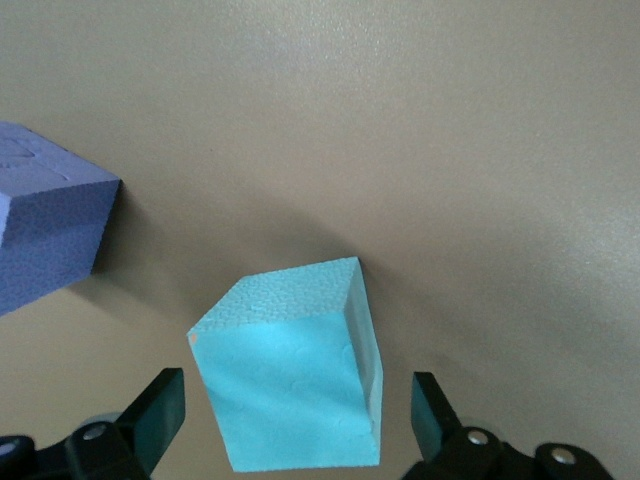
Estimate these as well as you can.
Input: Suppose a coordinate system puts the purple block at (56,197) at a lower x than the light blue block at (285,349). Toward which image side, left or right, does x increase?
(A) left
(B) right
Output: B
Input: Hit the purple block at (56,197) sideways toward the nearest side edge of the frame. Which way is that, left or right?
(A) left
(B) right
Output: A
